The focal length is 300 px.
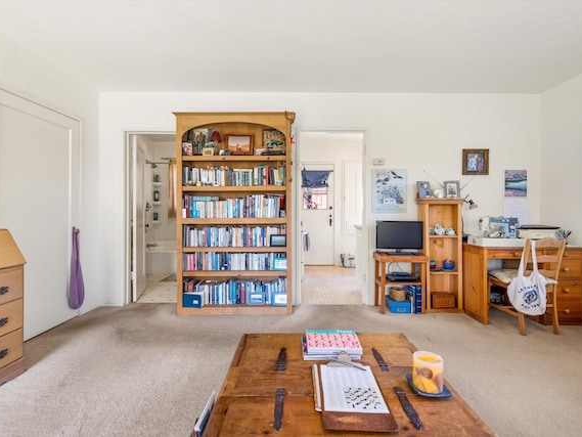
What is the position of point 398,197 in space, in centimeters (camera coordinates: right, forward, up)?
(132, 365, 26)

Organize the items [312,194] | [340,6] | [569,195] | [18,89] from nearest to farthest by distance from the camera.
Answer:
[340,6]
[18,89]
[569,195]
[312,194]

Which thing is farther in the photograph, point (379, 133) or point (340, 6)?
point (379, 133)

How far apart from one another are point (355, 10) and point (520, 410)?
2.75 m

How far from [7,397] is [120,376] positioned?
0.58 metres

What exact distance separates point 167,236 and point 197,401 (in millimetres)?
4536

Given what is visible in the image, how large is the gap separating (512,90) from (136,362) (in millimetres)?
4734

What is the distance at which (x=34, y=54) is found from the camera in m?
2.82

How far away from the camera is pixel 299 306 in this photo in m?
3.61

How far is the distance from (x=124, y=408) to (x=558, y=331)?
142 inches

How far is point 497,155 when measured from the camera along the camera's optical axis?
3.61 meters

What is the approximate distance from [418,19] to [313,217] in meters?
4.36

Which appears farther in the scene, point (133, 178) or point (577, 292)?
point (133, 178)

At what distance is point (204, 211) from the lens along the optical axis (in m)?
3.42

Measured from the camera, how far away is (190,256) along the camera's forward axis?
3.43 m

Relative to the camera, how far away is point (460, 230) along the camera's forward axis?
336 centimetres

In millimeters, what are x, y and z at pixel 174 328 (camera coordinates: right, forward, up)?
(-1131, 2973, -1066)

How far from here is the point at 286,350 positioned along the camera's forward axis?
4.57ft

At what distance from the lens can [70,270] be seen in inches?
127

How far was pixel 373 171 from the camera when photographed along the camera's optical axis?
365 cm

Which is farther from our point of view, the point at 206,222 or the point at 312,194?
the point at 312,194

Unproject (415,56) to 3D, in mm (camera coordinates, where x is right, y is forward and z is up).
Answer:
(1162, 2759, 1501)

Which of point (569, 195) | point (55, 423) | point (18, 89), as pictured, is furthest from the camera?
point (569, 195)
